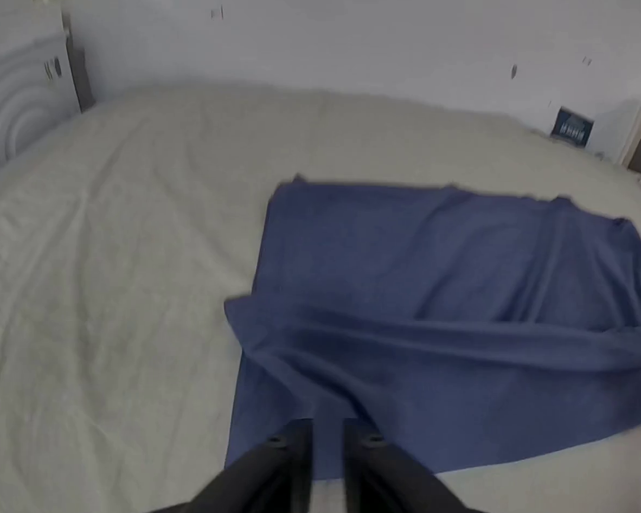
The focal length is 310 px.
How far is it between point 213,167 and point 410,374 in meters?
0.382

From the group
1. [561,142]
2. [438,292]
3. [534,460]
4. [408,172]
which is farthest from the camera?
[561,142]

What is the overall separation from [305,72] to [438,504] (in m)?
1.090

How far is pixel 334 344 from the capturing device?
0.234 m

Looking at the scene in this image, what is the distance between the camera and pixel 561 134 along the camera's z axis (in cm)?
86.9

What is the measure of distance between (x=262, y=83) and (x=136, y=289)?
0.927m

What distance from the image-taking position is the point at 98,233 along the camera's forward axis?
320 millimetres

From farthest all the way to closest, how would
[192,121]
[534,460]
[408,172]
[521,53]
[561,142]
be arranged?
[561,142]
[521,53]
[192,121]
[408,172]
[534,460]

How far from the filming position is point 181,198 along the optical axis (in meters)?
0.371

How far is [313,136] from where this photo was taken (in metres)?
0.528

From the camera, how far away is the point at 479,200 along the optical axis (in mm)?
412

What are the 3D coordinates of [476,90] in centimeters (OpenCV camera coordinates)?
(51.5, -57.0, 85.8)

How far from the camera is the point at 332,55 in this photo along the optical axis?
0.862 meters

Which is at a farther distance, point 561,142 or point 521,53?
point 561,142

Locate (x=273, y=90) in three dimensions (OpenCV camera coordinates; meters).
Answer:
(-0.138, -0.483, 0.811)

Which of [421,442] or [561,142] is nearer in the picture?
[421,442]

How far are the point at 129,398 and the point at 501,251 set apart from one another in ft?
1.348

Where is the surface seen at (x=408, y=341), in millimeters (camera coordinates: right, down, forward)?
(72, 69, 236)

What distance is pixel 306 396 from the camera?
19.8 cm

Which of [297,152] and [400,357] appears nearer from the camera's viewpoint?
[400,357]

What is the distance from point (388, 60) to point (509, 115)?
0.462 metres

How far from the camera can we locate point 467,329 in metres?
0.242

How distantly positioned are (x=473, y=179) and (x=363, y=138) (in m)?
0.209
